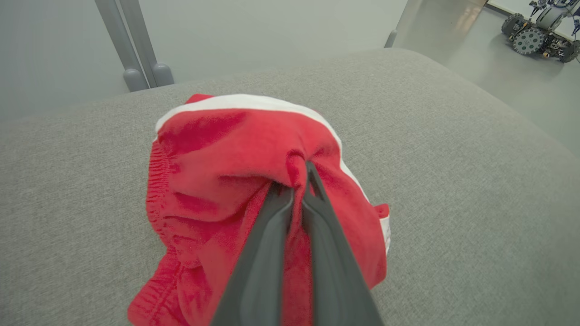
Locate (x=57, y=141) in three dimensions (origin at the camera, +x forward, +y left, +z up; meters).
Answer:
(0.216, 0.238, 0.015)

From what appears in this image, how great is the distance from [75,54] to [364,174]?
2.046 feet

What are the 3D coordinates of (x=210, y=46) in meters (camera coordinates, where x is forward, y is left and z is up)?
(0.598, 0.215, 0.299)

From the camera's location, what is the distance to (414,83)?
15.53 inches

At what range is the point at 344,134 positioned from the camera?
271 millimetres

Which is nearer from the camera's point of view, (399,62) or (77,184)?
(77,184)

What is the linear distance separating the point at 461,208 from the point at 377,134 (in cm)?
12.0

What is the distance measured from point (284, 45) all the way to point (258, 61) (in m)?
0.11

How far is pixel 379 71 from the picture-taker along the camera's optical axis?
0.41m

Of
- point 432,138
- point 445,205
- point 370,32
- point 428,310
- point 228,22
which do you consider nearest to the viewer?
point 428,310

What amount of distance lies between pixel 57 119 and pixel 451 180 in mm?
461

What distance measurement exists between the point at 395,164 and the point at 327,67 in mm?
233

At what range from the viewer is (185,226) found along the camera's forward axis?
115 millimetres

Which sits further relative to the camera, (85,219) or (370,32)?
(370,32)

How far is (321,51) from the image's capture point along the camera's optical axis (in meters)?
0.83

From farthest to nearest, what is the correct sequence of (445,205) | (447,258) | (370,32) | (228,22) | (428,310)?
(370,32)
(228,22)
(445,205)
(447,258)
(428,310)

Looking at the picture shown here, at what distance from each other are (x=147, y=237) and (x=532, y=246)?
0.37 metres

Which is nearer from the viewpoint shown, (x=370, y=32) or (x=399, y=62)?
(x=399, y=62)

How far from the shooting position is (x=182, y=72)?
1.988 ft

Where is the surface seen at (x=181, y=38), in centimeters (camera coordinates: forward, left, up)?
(54.6, 27.1, 29.4)

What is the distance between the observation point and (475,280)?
0.19 meters

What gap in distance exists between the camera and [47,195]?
0.17 m

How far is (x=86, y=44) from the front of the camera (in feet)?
1.47
